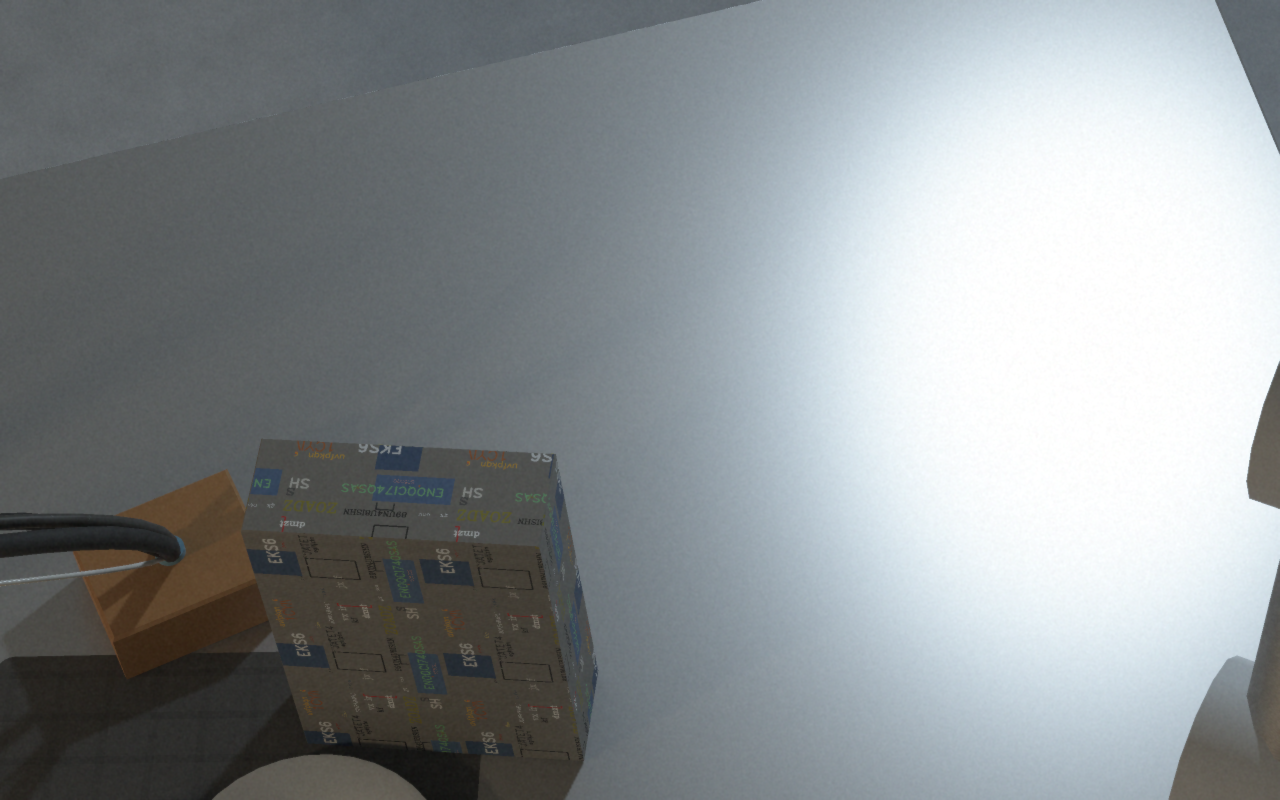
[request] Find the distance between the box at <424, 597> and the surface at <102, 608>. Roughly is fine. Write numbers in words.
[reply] twenty-six centimetres
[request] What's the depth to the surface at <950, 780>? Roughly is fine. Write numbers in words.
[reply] two hundred thirty-one centimetres
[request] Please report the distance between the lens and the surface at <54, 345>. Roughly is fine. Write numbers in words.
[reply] two hundred fifty-five centimetres
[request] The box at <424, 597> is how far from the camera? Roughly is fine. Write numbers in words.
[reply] two hundred twenty-one centimetres
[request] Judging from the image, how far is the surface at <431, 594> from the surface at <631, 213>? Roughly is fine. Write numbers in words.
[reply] forty-four centimetres
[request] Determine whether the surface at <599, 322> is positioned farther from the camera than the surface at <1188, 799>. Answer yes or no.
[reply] yes
